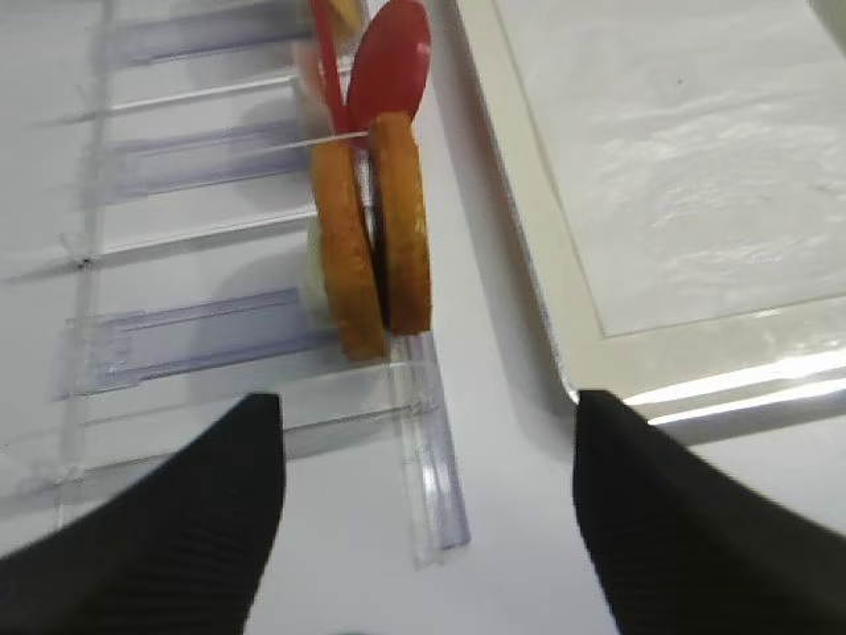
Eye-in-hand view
how far is the hand from the red strip at the finger tips
I need it in cm. No need to be exact. 24 cm
